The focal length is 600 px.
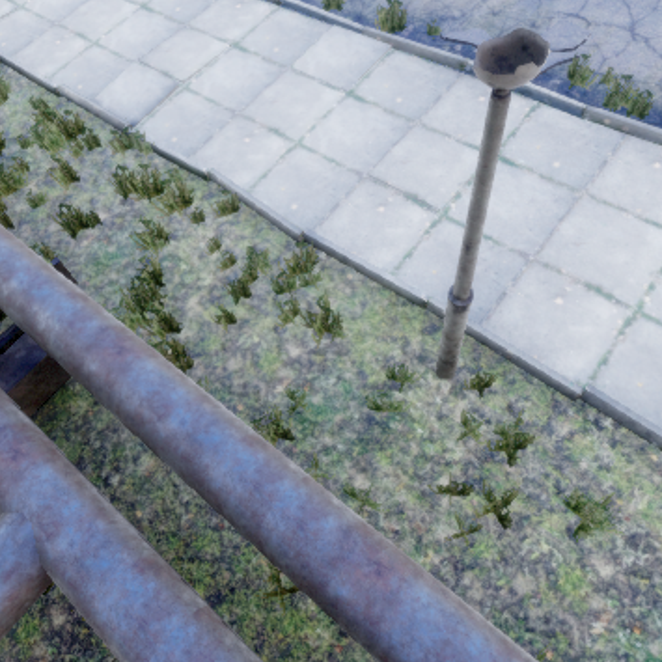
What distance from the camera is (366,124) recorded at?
281 inches

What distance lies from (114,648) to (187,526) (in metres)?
1.49

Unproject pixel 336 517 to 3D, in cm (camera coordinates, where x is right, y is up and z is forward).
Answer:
(1, -114, 379)

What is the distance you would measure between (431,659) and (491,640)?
1.15ft

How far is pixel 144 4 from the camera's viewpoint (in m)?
8.78

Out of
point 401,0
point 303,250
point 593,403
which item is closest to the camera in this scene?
point 593,403

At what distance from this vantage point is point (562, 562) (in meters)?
4.76

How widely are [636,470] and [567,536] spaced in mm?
784

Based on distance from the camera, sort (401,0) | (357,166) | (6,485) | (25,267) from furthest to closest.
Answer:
(401,0)
(357,166)
(25,267)
(6,485)

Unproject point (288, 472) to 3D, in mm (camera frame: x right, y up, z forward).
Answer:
(-303, -917, 3955)

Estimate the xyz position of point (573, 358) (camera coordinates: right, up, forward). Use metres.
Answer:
(2.09, -0.22, 5.53)

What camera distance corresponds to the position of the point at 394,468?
203 inches

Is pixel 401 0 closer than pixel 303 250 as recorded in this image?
No

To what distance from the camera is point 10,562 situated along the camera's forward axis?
148 inches

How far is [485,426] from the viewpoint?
17.4 feet

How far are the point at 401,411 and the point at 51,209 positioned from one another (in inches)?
190

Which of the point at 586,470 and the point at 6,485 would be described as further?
the point at 586,470

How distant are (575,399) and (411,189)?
107 inches

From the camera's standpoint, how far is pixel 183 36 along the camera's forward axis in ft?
27.2

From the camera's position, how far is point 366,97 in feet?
24.1

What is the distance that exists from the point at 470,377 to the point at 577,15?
526 centimetres

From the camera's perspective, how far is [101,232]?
6.66 m

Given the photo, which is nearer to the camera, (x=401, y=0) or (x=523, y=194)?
(x=523, y=194)
